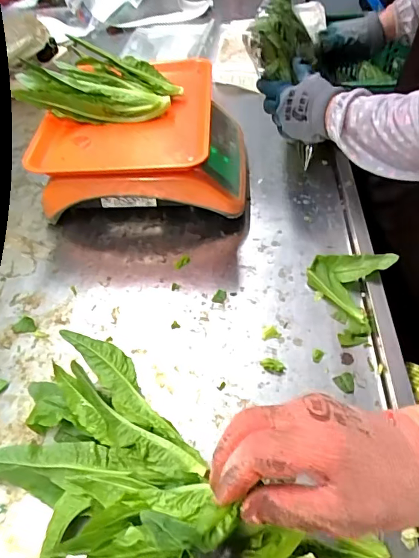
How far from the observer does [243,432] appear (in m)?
0.275

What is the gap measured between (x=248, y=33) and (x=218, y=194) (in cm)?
21.5

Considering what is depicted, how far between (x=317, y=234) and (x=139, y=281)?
0.829 feet

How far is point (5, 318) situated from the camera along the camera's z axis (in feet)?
1.804

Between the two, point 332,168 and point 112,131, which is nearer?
point 112,131

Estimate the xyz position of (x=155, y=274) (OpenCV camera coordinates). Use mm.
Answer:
(-71, -6, 587)

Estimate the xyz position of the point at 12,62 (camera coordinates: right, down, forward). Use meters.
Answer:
(-0.400, -0.439, 0.903)

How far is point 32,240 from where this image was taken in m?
0.632

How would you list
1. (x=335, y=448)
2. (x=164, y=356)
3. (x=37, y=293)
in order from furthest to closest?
(x=37, y=293), (x=164, y=356), (x=335, y=448)

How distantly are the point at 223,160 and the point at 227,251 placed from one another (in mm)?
144

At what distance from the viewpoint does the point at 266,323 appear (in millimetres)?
526

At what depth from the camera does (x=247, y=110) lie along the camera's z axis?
84.4cm

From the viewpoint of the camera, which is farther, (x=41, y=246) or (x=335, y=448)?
(x=41, y=246)

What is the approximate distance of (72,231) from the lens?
649mm

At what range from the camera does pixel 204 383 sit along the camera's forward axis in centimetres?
48.2

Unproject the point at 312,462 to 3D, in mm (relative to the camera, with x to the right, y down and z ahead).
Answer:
(56, 99, 240)

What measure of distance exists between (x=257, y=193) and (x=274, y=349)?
27.6cm

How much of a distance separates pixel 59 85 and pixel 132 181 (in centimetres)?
19.5

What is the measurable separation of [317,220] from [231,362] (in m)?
0.264

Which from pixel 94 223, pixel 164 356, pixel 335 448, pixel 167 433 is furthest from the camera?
pixel 94 223

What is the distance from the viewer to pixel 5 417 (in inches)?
18.32

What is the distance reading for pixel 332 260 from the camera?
1.850 feet
